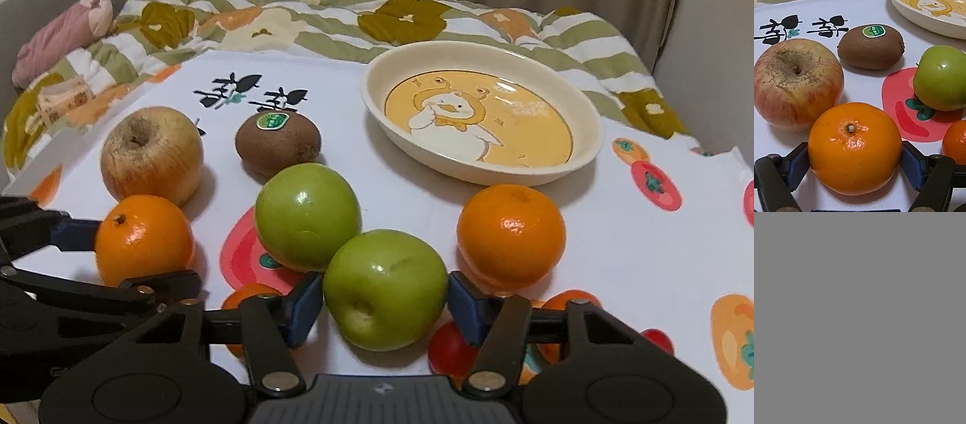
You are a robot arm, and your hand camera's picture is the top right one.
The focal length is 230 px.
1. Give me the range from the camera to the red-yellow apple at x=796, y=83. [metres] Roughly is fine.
It's about 0.15 m away.
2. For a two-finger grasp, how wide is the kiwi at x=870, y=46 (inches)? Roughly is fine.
Something like 2 in.
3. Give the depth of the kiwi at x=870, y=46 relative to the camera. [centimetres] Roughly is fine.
About 21 cm.
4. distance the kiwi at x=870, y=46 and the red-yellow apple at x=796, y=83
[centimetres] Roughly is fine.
About 9 cm, straight-line.
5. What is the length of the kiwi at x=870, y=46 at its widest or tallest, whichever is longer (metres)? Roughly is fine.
close to 0.07 m
